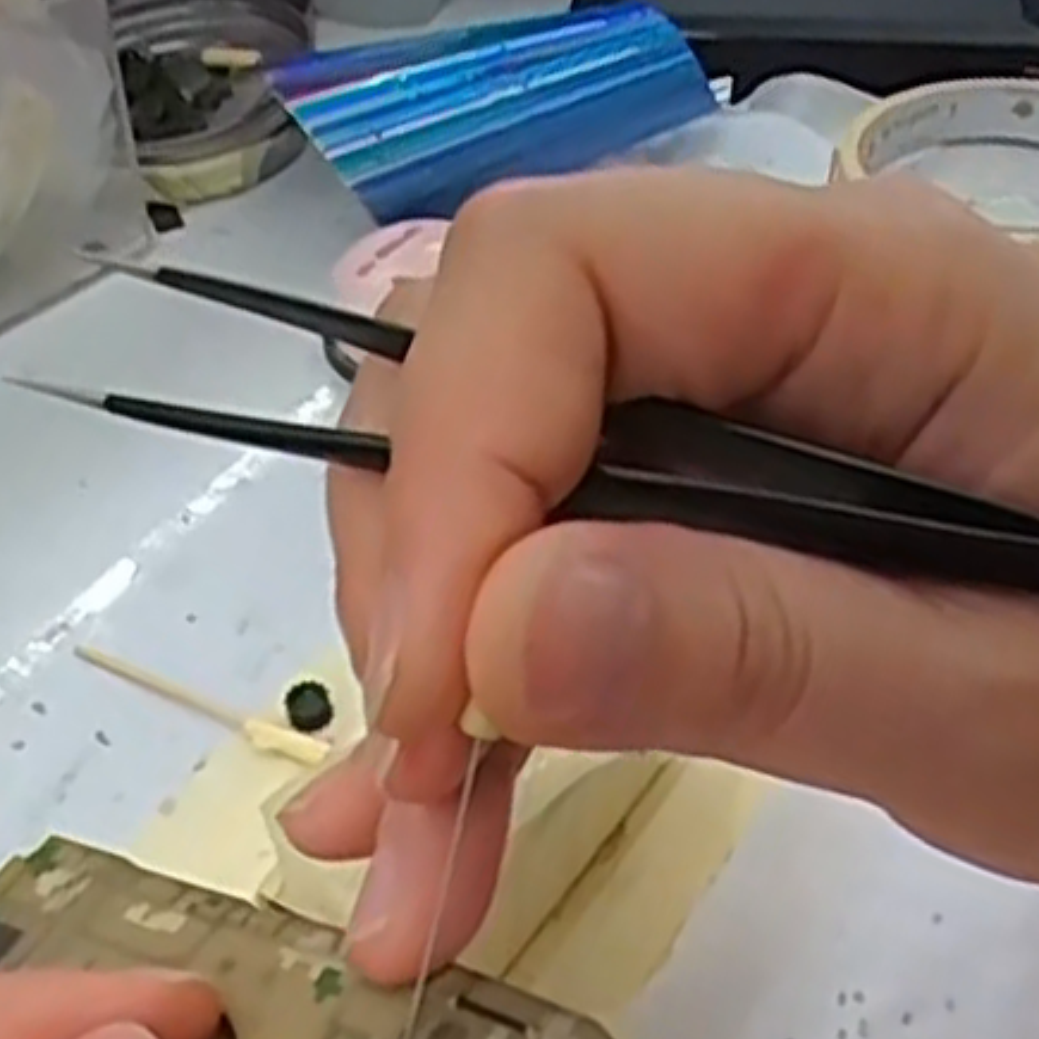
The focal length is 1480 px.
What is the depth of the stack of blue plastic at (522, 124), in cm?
36.6
